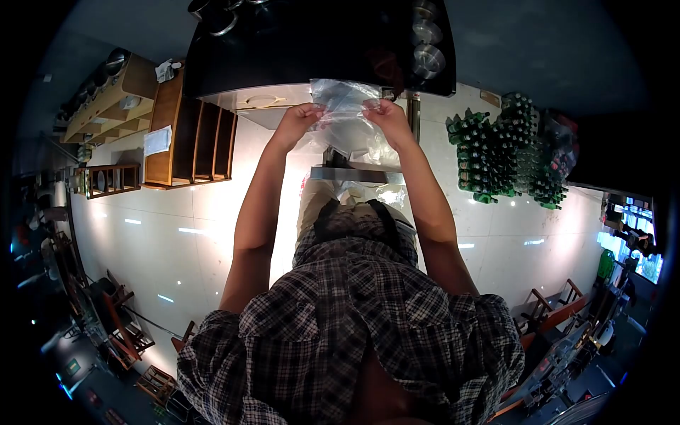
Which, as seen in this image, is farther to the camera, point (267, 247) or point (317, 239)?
point (317, 239)

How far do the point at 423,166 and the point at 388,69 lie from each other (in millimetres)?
287

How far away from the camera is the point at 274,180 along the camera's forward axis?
39.1cm

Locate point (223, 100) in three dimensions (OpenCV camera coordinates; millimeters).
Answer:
(-785, -708, 1198)

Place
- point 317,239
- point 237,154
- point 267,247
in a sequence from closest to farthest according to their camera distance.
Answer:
point 267,247 < point 317,239 < point 237,154

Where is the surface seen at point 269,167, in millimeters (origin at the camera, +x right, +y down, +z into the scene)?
(-130, -69, 385)

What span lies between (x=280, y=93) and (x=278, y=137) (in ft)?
1.36

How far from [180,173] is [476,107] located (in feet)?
6.93

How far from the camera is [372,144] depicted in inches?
29.82

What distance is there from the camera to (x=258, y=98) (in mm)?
705

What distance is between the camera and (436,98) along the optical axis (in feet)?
4.38

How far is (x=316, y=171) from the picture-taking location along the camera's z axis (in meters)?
0.68

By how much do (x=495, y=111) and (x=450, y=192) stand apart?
0.86m

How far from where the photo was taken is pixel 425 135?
4.634 ft

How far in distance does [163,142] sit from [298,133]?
0.88 metres

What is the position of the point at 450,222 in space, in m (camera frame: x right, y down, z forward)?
(0.216, 0.035, 0.383)

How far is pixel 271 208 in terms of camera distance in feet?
1.27

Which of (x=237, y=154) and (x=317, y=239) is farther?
(x=237, y=154)

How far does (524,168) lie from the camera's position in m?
1.27

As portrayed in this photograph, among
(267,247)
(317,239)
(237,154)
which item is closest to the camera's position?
(267,247)

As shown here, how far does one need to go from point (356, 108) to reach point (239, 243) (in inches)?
13.94

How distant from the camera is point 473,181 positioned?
1255mm
